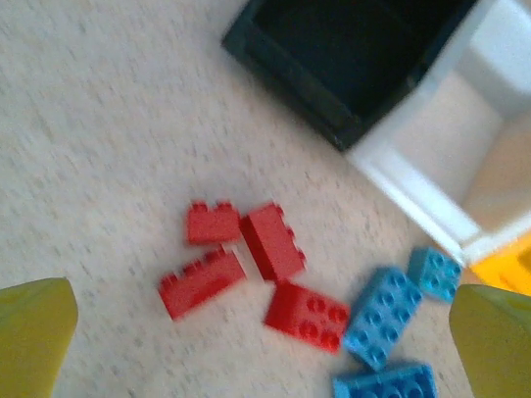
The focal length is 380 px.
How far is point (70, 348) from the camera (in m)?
0.22
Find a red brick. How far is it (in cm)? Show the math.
Pixel: (271, 241)
Edges: (255, 208), (289, 278)
Size in the image = sqrt((289 - 255)**2 + (278 - 208)**2) = 78 px
Real size ~ 4.8 cm
Distance from the camera = focal length * real size / size in the image = 380 * 4.8 / 78 = 23.4 cm
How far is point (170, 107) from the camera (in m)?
0.27
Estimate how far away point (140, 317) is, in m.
0.23
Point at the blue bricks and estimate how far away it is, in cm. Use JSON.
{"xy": [382, 315], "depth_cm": 25.4}
